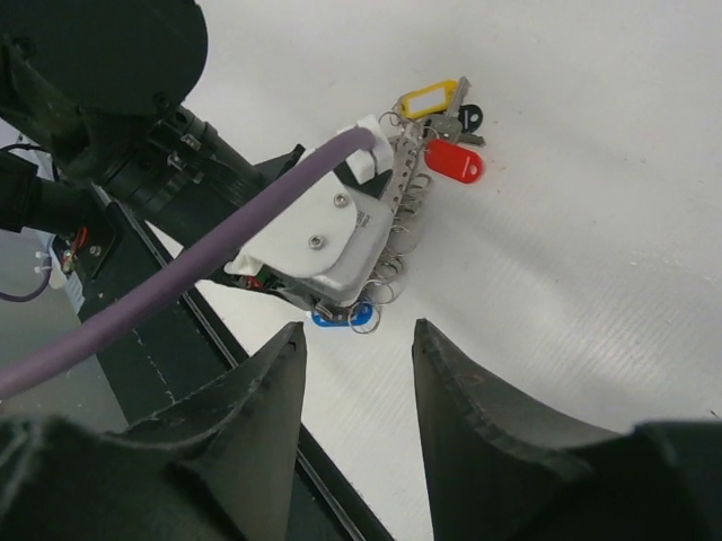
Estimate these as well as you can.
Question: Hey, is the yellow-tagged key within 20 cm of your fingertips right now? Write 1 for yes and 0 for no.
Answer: 0

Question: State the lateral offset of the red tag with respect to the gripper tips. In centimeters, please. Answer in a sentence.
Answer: Centering the tool tip on the red tag calls for a sideways translation of 6.4 cm right.

